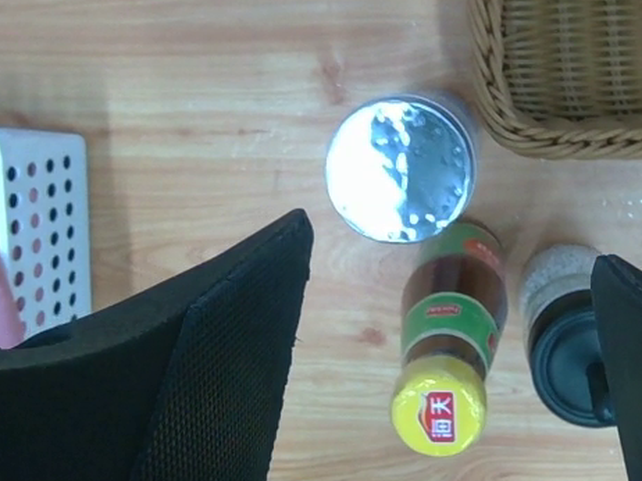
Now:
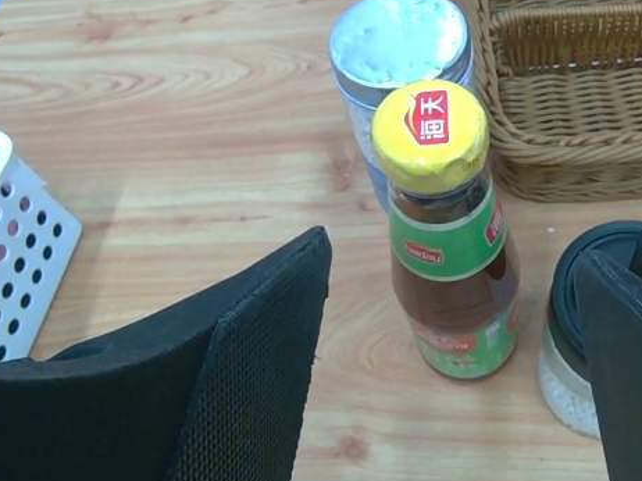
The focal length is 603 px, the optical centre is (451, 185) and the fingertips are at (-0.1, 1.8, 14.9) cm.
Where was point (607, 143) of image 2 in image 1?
[611, 142]
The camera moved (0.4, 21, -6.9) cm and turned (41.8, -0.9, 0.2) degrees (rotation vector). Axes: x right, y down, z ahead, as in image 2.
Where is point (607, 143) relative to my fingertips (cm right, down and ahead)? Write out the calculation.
Same point in image 1: (611, 142)
Lens distortion: small
With the camera's turn undone = (611, 142) rotated by (-41.8, 0.9, -0.2) degrees = (666, 652)
Shift in y = 652 - 143 = 509 px
Pixels from centre = 652 - 185 = 467 px
Depth = (focal length * move down - pixels from centre * move ahead) / shift = (603 * 21 - 467 * (-6.9)) / 509 = (12663 - (-3222.3)) / 509 = 15885.3 / 509 = 31.2 cm
Right of the camera = (x - centre x) * depth / focal length = (607 - 451) * 31.2 / 603 = 8.1 cm
Down from the camera = (y - centre y) * depth / focal length = (143 - 185) * 31.2 / 603 = -2.2 cm
Offset = (right, down, depth) - fingertips = (8.1, -2.2, 31.2) - (-0.1, 1.8, 14.9) = (8.2, -4.0, 16.3) cm
Is that point where the fingertips would close? no
